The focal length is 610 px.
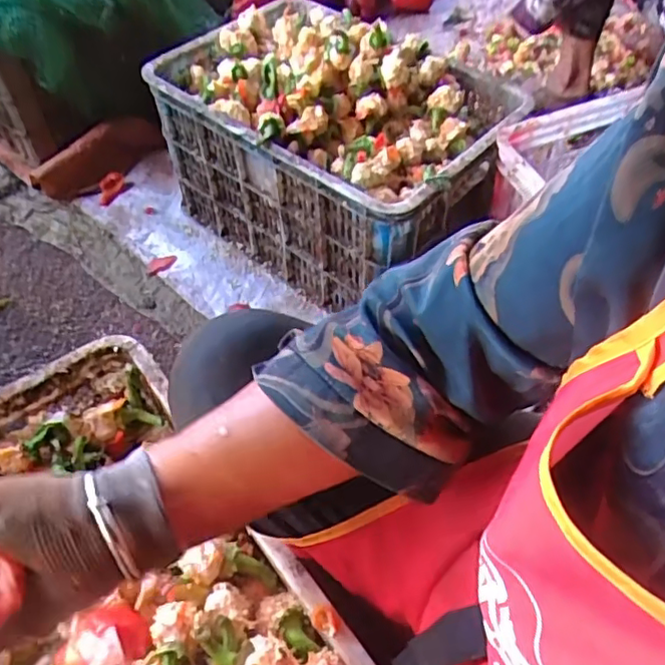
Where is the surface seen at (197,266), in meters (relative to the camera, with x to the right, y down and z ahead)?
(-0.236, -0.115, 1.070)

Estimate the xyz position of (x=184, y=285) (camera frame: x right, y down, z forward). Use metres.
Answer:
(-0.249, -0.079, 1.030)

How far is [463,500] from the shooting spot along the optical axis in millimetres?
396

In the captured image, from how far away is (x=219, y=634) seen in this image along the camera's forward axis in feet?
1.49

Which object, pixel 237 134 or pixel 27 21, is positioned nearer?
pixel 237 134

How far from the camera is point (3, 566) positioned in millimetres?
311

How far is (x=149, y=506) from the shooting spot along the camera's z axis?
12.77 inches

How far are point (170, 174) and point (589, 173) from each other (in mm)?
1098

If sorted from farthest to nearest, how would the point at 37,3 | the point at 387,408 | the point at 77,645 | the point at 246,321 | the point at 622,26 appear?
the point at 622,26
the point at 37,3
the point at 246,321
the point at 387,408
the point at 77,645

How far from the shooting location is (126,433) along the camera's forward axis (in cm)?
61.5

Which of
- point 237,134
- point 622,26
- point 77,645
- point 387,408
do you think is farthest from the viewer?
point 622,26

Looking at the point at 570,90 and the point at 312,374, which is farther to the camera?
the point at 570,90

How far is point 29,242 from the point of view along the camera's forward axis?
1112mm

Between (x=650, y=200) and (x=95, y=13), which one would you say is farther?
(x=95, y=13)

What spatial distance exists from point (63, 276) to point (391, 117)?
61.4 cm

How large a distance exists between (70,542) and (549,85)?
1.30 meters

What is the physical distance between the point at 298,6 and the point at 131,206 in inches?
18.29

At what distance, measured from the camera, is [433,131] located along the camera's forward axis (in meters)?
0.89

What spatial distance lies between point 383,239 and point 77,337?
0.53 m

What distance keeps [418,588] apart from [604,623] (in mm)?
212

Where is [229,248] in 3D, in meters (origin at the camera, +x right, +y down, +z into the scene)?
(-0.187, -0.152, 1.110)

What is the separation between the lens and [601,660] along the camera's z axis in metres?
0.21

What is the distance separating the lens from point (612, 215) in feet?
0.77
